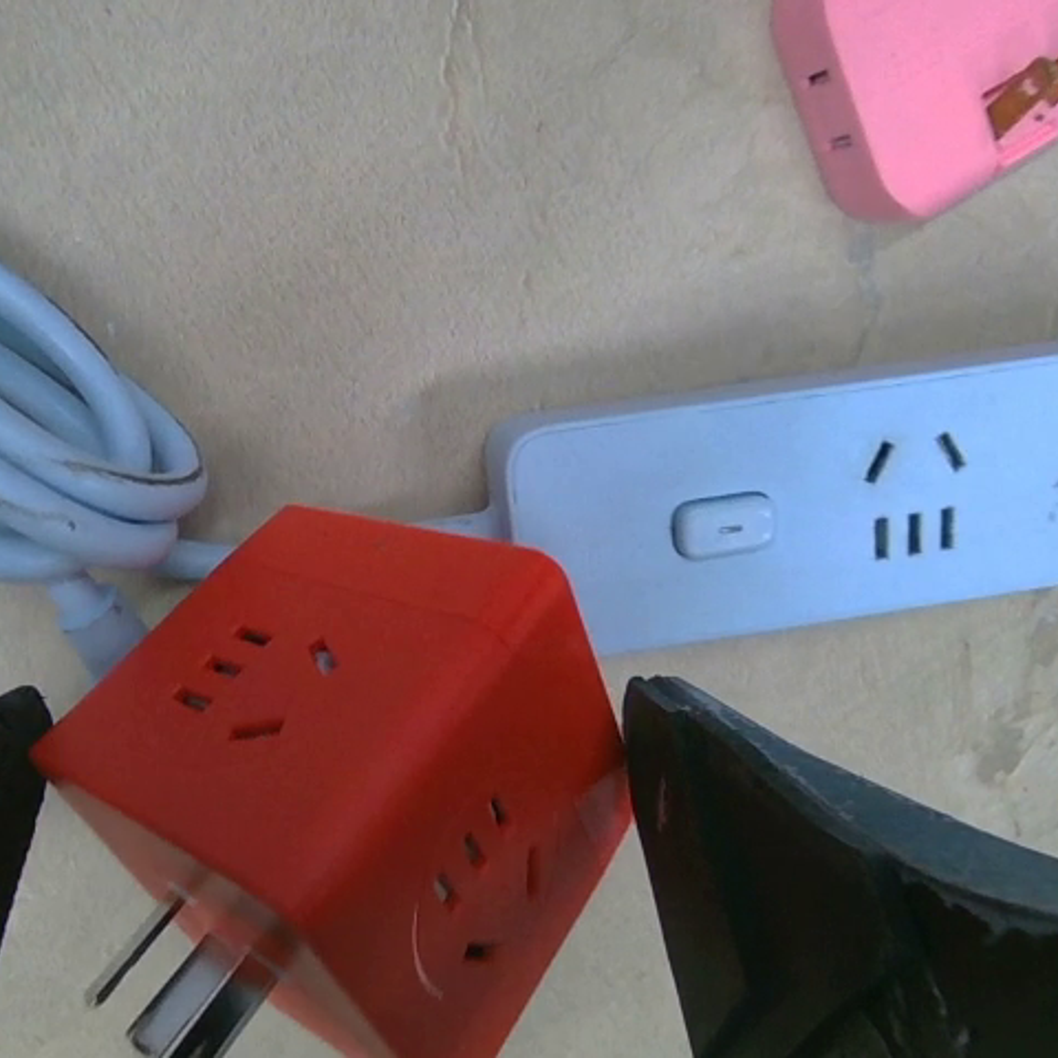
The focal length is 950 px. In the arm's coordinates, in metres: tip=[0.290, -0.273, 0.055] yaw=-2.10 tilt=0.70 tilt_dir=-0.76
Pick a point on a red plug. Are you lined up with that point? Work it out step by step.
Red plug: pixel (336, 761)
Spot straight below the gripper: (349, 692)
Gap right in the image ~ -0.007 m
Gap up in the image ~ 0.004 m
Image right, in the arm's axes = (cos(yaw), sin(yaw)) = (cos(-2.10), sin(-2.10)) = (-0.505, -0.863)
Image up, in the arm's axes = (-sin(yaw), cos(yaw)) = (0.863, -0.505)
Move = gap right * image right + gap up * image up = -0.007 * (-0.505, -0.863) + 0.004 * (0.863, -0.505) = (0.007, 0.004) m
Target = tip + move = (0.290, -0.273) + (0.007, 0.004) = (0.297, -0.269) m
Distance to move = sqrt(0.007**2 + 0.004**2) = 0.008 m
Lined up (within 0.02 m)? 0.008 < 0.02, so yes
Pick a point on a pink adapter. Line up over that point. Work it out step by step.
Pink adapter: pixel (940, 87)
Spot straight below the gripper: (349, 692)
Gap right in the image ~ 0.113 m
Gap up in the image ~ 0.103 m
Image right, in the arm's axes = (cos(yaw), sin(yaw)) = (cos(-2.10), sin(-2.10)) = (-0.505, -0.863)
Image up, in the arm's axes = (-sin(yaw), cos(yaw)) = (0.863, -0.505)
Move = gap right * image right + gap up * image up = 0.113 * (-0.505, -0.863) + 0.103 * (0.863, -0.505) = (0.032, -0.150) m
Target = tip + move = (0.290, -0.273) + (0.032, -0.150) = (0.322, -0.423) m
Distance to move = sqrt(0.032**2 + (-0.150)**2) = 0.153 m
Lined up already (within 0.02 m)? 0.153 >= 0.02, so no
